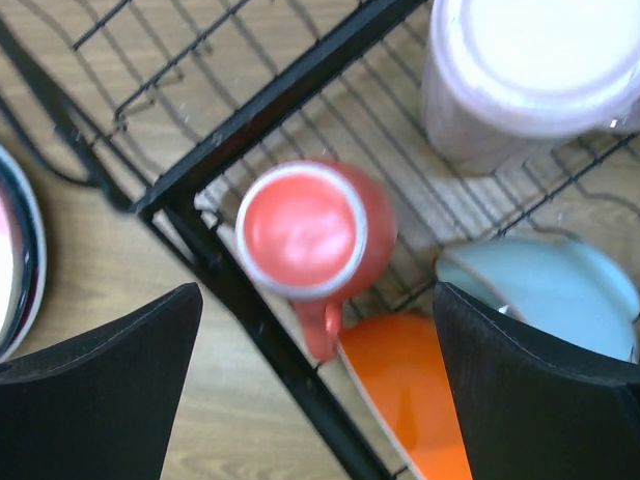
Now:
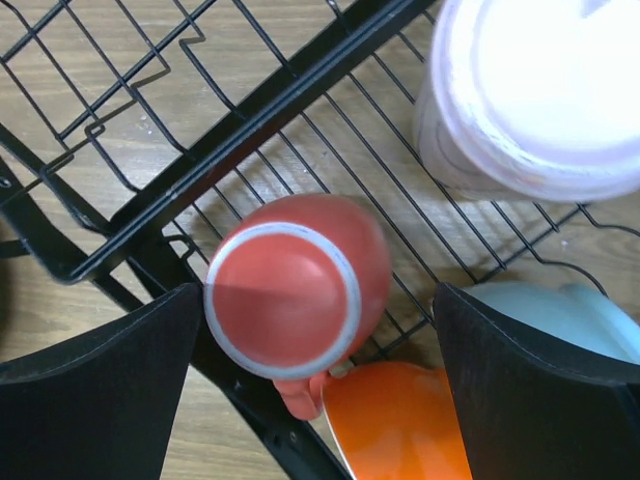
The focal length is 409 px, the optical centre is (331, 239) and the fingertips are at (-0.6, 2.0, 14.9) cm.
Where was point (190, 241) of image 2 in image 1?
[219, 213]
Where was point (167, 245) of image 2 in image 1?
[198, 217]
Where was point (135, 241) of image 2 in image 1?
[176, 190]
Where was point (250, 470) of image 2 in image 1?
[265, 432]
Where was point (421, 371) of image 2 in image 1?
[428, 320]
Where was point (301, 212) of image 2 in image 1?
[321, 161]
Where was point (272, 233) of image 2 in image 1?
[295, 176]
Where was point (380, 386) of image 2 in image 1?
[390, 327]
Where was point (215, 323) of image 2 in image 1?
[245, 255]
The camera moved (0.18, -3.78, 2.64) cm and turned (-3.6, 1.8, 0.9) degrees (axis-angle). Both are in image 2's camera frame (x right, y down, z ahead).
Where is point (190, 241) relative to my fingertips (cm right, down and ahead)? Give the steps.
Same point in image 1: (219, 213)
Lens distortion: small
Corrected for the turn = (219, 213) rotated by (3.6, -1.8, -0.9) degrees = (204, 189)
Disparity in y = 189 − 241 = -52 px
Pixels from centre = 189 − 239 = -50 px
Depth = (focal length × move down − pixels from centre × move ahead) / disparity = (409 × (-3.78) − (-50) × 2.64) / (-52) = (-1546.02 − (-132)) / (-52) = -1414.02 / (-52) = 27.2 cm
Right of the camera = (x − centre x) × depth / focal length = (190 − 331) × 27.2 / 409 = -9.4 cm
Down from the camera = (y − centre y) × depth / focal length = (241 − 239) × 27.2 / 409 = 0.1 cm
From the fingertips = (right, down, depth) − fingertips = (-9.4, 0.1, 27.2) − (-0.6, 2.0, 14.9) = (-8.8, -1.9, 12.3) cm
Between the fingers? no
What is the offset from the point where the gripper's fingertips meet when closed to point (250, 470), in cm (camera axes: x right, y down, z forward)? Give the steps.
Same point in image 1: (265, 432)
Lens distortion: small
Corrected for the turn = (265, 432) rotated by (3.6, -1.8, -0.9) degrees = (257, 403)
Disparity in y = 403 − 470 = -67 px
Pixels from centre = 403 − 239 = 164 px
Depth = (focal length × move down − pixels from centre × move ahead) / disparity = (409 × (-3.78) − 164 × 2.64) / (-67) = (-1546.02 − 432.96) / (-67) = -1978.98 / (-67) = 29.5 cm
Right of the camera ≈ -5.9 cm
Down from the camera ≈ 16.8 cm
From the fingertips = (right, down, depth) − fingertips = (-5.9, 16.8, 29.5) − (-0.6, 2.0, 14.9) = (-5.3, 14.8, 14.6) cm
Between the fingers? no
